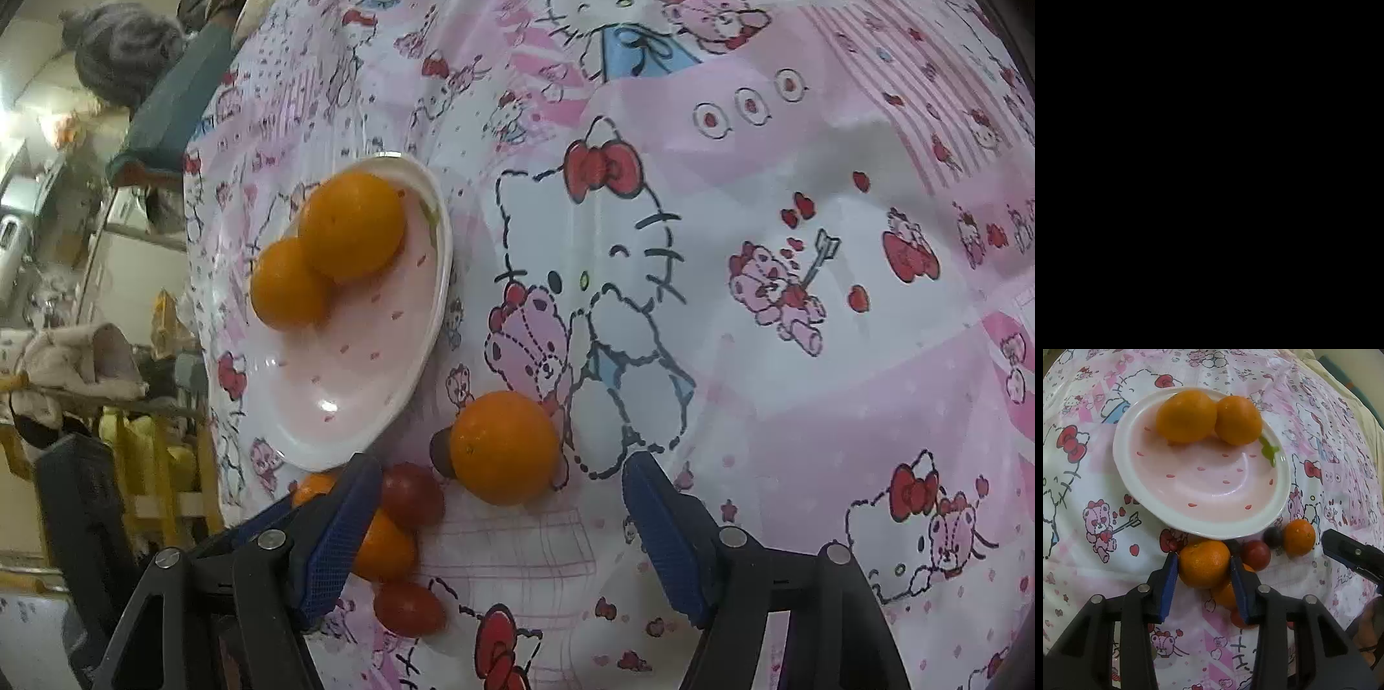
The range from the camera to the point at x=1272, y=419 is 8.6 inches.
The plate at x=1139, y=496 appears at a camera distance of 4.3 inches.
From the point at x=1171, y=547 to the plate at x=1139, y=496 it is 2.0 inches.
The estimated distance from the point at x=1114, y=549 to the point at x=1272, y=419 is 11.1 inches.
